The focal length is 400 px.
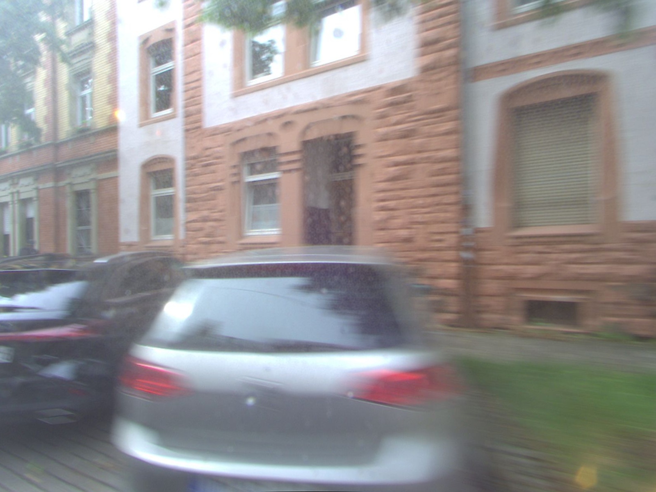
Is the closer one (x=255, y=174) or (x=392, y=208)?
(x=392, y=208)

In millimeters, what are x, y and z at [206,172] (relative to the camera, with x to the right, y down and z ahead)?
(-3029, -1761, 9936)

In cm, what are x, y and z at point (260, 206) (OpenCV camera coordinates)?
(-164, -93, 965)

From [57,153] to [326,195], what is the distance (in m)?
10.6

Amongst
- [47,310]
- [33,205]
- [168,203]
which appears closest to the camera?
[47,310]

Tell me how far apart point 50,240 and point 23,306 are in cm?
1335

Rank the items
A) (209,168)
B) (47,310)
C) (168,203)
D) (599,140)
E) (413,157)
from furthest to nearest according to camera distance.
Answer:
(168,203), (209,168), (413,157), (599,140), (47,310)

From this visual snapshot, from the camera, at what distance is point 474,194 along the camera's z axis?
23.2 ft

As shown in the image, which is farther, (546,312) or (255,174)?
(255,174)

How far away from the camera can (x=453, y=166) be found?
7.03 meters

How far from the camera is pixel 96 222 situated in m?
12.6

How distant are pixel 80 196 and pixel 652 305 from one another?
15.2 m

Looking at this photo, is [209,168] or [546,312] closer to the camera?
[546,312]

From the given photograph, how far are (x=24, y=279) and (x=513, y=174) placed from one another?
22.7 ft

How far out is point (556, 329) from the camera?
21.2 feet

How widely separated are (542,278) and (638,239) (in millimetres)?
1327

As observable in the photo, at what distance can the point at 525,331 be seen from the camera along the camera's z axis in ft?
21.6

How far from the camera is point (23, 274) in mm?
3180

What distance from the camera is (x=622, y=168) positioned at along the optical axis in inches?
239

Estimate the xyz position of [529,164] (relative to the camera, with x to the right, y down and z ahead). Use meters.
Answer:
(3.32, -1.29, 6.85)

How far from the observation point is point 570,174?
21.6ft

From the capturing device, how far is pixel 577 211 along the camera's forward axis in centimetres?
654

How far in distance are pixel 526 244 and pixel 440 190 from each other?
161 cm
